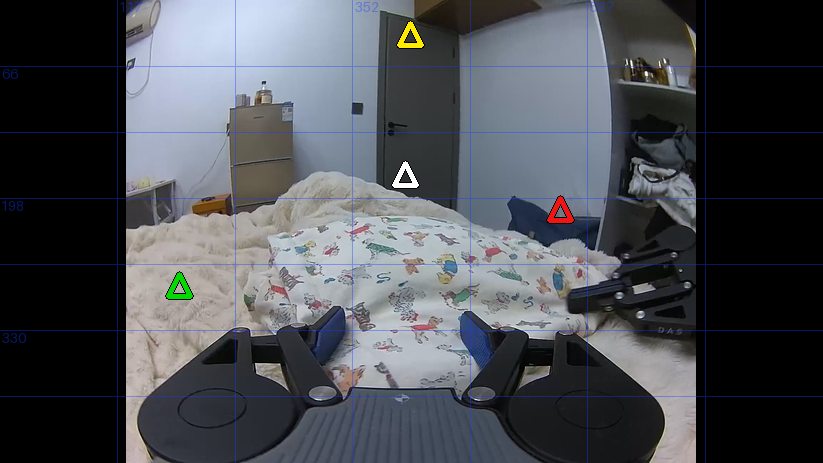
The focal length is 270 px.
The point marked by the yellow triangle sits 1.67 metres from the camera.
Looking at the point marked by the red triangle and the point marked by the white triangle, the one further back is the point marked by the white triangle.
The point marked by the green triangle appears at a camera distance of 0.38 metres.
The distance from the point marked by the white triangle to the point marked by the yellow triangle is 1.26 metres.
